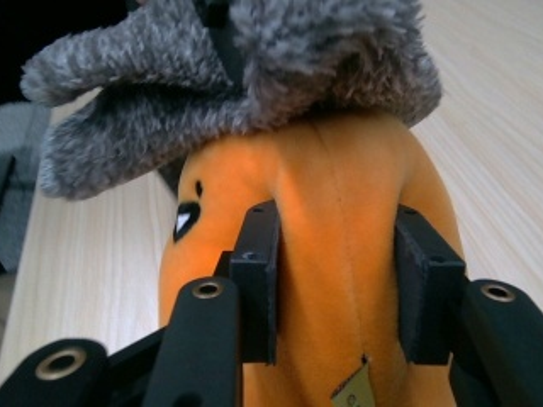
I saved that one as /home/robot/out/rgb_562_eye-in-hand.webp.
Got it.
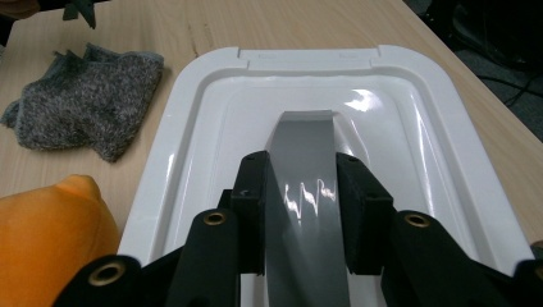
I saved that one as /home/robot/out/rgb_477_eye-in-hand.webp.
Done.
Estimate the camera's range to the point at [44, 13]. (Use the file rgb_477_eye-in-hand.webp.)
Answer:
44.5 centimeters
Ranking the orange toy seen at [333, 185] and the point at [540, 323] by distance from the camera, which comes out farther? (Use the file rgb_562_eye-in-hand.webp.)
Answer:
the orange toy seen at [333, 185]
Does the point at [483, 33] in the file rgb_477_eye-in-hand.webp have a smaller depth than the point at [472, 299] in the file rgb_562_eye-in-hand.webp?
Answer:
no
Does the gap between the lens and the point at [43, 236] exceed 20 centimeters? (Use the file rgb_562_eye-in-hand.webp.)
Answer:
yes
